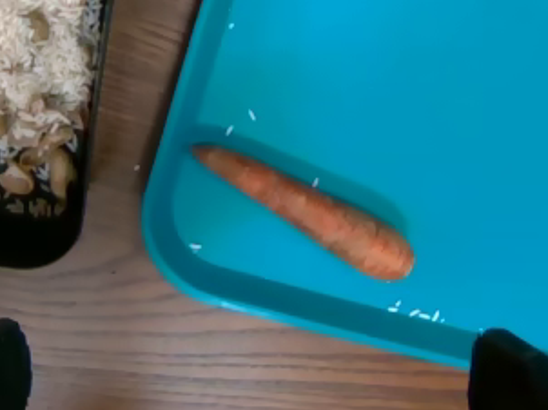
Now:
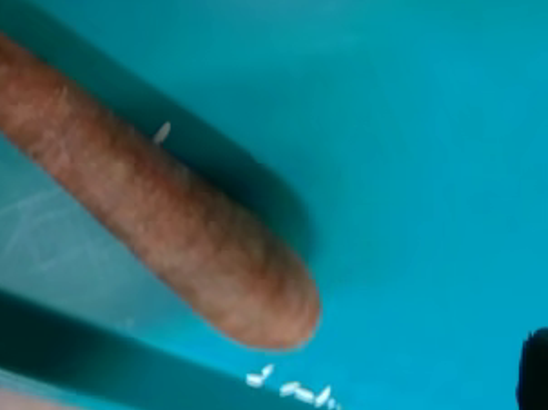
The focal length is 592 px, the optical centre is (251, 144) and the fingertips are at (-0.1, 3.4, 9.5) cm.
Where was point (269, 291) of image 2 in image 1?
[382, 245]
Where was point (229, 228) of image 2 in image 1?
[356, 218]
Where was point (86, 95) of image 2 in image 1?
[280, 172]
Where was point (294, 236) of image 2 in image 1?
[392, 221]
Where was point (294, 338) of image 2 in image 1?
[401, 269]
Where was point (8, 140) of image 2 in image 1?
[252, 197]
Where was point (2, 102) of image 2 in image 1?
[249, 182]
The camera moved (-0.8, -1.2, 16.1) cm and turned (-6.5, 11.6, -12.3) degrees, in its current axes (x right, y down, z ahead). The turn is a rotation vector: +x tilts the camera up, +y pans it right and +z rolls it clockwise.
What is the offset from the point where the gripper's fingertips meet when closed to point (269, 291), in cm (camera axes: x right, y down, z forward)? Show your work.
In image 1: (382, 245)
Lens distortion: small
Without the rotation = (382, 245) rotated by (6.5, -11.6, 12.3) degrees = (243, 188)
Disparity in y = 188 - 291 = -103 px
Pixels from centre = 188 - 144 = 44 px
Depth = (focal length * move down - pixels from centre * move ahead) / disparity = (592 * (-1.2) - 44 * 16.1) / (-103) = (-710.4 - 708.4) / (-103) = -1418.8 / (-103) = 13.8 cm
Right of the camera = (x - centre x) * depth / focal length = (269 - 251) * 13.8 / 592 = 0.4 cm
Down from the camera = (y - centre y) * depth / focal length = (291 - 144) * 13.8 / 592 = 3.4 cm
Offset = (right, down, depth) - fingertips = (0.4, 3.4, 13.8) - (-0.1, 3.4, 9.5) = (0.5, 0.0, 4.3) cm
Between the fingers? no
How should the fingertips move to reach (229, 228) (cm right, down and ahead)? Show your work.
In image 1: (356, 218)
Lens distortion: small
Without the rotation = (356, 218) rotated by (6.5, -11.6, 12.3) degrees = (225, 158)
Disparity in y = 158 - 228 = -70 px
Pixels from centre = 158 - 144 = 14 px
Depth = (focal length * move down - pixels from centre * move ahead) / disparity = (592 * (-1.2) - 14 * 16.1) / (-70) = (-710.4 - 225.4) / (-70) = -935.8 / (-70) = 13.4 cm
Right of the camera = (x - centre x) * depth / focal length = (229 - 251) * 13.4 / 592 = -0.5 cm
Down from the camera = (y - centre y) * depth / focal length = (228 - 144) * 13.4 / 592 = 1.9 cm
Offset = (right, down, depth) - fingertips = (-0.5, 1.9, 13.4) - (-0.1, 3.4, 9.5) = (-0.4, -1.5, 3.9) cm
Between the fingers? no
